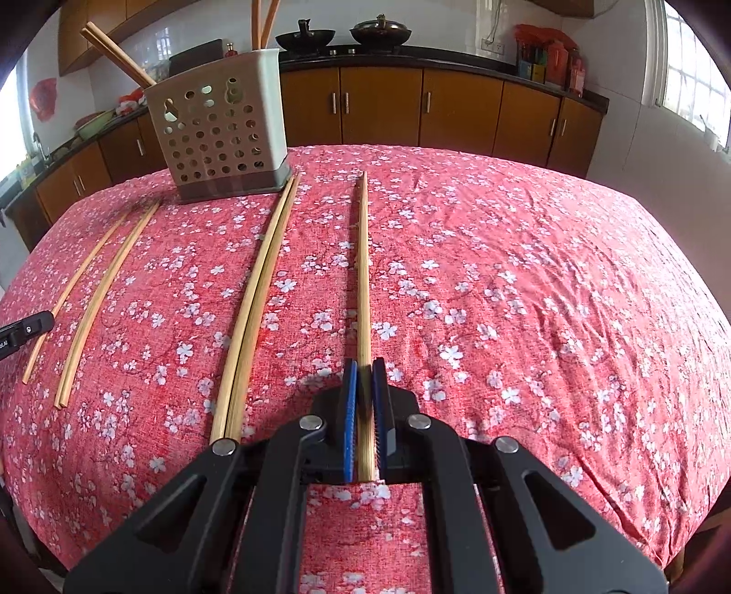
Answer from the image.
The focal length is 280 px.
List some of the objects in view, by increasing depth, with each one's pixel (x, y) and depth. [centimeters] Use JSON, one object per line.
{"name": "wooden cabinet", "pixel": [310, 100], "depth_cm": 107.2}
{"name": "wooden cabinet", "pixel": [577, 132], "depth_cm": 108.9}
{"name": "wooden cabinet", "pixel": [379, 105], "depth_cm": 110.9}
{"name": "wooden cabinet", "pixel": [527, 121], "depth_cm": 111.0}
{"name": "wooden cabinet", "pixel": [461, 110], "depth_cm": 111.5}
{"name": "wooden cabinet", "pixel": [154, 156], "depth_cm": 113.7}

